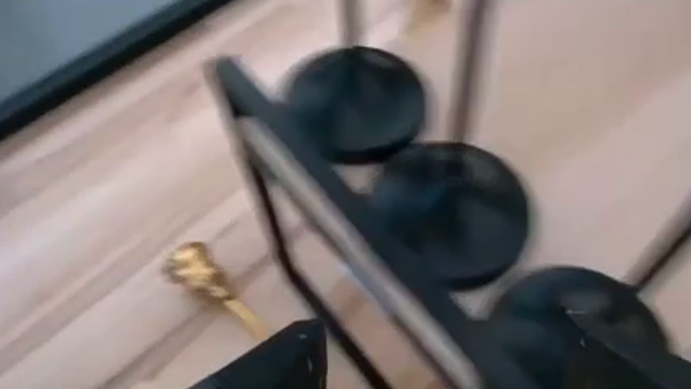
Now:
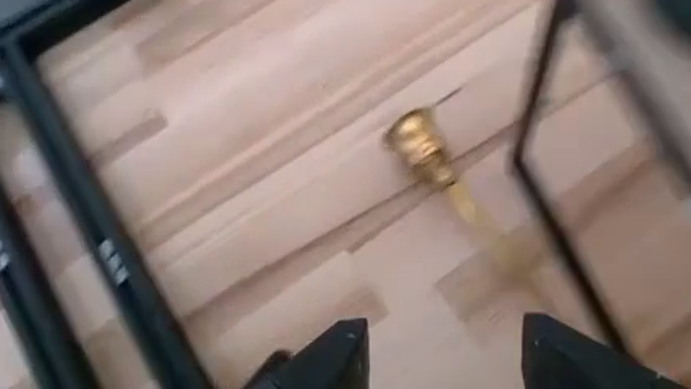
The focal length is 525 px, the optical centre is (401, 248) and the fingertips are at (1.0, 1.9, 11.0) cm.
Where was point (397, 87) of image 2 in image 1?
[180, 231]
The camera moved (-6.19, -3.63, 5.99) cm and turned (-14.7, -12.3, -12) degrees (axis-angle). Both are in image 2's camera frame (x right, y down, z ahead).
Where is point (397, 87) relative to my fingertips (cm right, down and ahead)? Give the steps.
Same point in image 1: (180, 231)
Lens distortion: small
With the camera's turn undone = (180, 231) rotated by (14.7, 12.3, 12) degrees = (318, 64)
Shift in x = 318 - 397 = -79 px
Pixels from centre = 318 - 401 = -83 px
Depth = (focal length * move right - pixels from centre * move ahead) / shift = (525 * (-6.19) - (-83) * 5.99) / (-79) = (-3249.75 - (-497.17)) / (-79) = -2752.58 / (-79) = 34.8 cm
Right of the camera = (x - centre x) * depth / focal length = (397 - 401) * 34.8 / 525 = -0.3 cm
Down from the camera = (y - centre y) * depth / focal length = (87 - 248) * 34.8 / 525 = -10.7 cm
Offset = (right, down, depth) - fingertips = (-0.3, -10.7, 34.8) - (1.0, 1.9, 11.0) = (-1.3, -12.6, 23.8) cm
Between the fingers? no
